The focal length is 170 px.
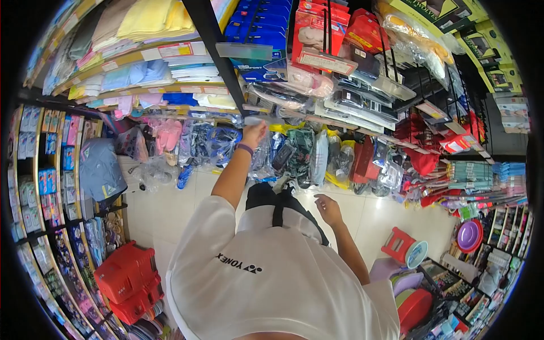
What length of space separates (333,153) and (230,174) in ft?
2.632

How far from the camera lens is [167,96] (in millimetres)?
643

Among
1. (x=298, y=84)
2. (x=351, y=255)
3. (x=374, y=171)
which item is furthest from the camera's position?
(x=374, y=171)

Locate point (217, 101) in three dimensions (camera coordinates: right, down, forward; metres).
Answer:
(-0.225, -0.289, 0.647)

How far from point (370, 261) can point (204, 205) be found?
6.953ft

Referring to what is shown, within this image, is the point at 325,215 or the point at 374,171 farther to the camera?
the point at 374,171

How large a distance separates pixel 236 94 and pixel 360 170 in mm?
868

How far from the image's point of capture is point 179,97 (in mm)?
622

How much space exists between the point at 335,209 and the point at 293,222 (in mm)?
152

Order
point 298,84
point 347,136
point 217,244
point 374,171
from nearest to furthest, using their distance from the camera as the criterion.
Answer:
point 217,244 < point 298,84 < point 374,171 < point 347,136

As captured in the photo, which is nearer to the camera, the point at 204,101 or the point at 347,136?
the point at 204,101

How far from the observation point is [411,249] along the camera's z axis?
116.7 centimetres

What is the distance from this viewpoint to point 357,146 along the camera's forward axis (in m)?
1.037

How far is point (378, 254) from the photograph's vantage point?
1.576 meters

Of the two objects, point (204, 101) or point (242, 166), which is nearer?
point (242, 166)

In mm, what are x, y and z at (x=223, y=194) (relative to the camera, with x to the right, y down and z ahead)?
(-127, 57, 435)

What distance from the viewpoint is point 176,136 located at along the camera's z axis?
115.7cm

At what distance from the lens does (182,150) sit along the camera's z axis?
1248 mm

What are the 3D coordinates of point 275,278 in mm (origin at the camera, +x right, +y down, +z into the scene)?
(4, 152, 216)

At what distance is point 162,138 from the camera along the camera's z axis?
3.880 ft

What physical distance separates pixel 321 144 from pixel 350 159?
0.228 m

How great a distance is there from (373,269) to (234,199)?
1.970m

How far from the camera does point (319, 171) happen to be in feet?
3.488
